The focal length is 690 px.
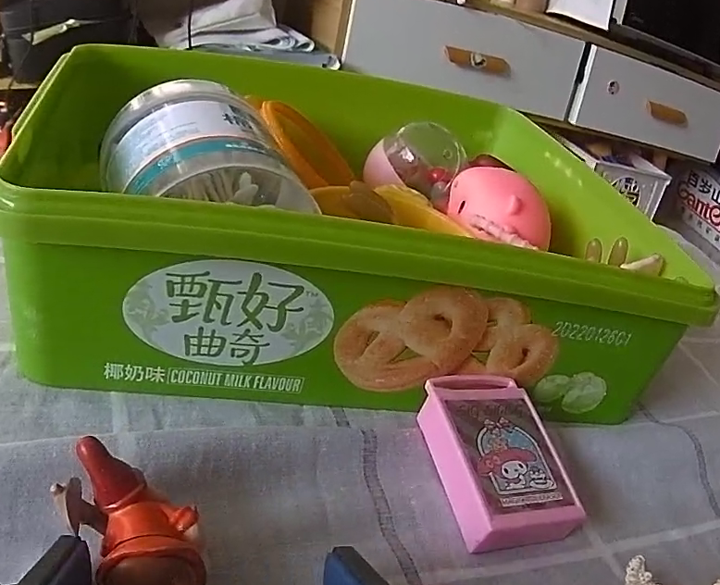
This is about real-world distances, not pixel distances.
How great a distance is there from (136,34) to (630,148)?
3.460 ft

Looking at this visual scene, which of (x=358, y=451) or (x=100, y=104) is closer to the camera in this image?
(x=358, y=451)

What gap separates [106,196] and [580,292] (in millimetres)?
141

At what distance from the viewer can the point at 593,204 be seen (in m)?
0.318

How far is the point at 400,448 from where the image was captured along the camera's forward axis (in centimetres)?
20.6

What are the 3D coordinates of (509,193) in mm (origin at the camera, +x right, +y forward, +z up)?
(66, 297, 44)

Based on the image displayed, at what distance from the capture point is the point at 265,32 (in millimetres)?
1055

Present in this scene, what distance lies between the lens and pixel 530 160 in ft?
1.215

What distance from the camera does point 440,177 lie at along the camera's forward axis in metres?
0.333

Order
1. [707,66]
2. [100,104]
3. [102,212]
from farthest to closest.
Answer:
[707,66], [100,104], [102,212]

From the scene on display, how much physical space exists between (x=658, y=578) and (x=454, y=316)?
0.108 metres

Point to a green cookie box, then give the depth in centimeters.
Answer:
(179, 259), 18.1 centimeters

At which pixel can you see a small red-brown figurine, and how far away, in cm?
(146,565), 13.5 cm

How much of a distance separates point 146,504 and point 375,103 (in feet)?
0.919

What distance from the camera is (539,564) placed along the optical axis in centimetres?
18.9

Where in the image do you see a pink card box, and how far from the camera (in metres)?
(498, 467), 0.198 metres

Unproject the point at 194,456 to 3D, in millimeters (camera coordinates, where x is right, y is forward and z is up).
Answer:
(-46, 188, -46)

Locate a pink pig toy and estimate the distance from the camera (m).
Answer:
[498,208], 0.292 m

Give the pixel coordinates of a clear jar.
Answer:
(197, 153)

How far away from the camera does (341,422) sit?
0.721 ft

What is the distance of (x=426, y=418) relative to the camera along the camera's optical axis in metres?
0.216

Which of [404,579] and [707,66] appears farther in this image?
[707,66]
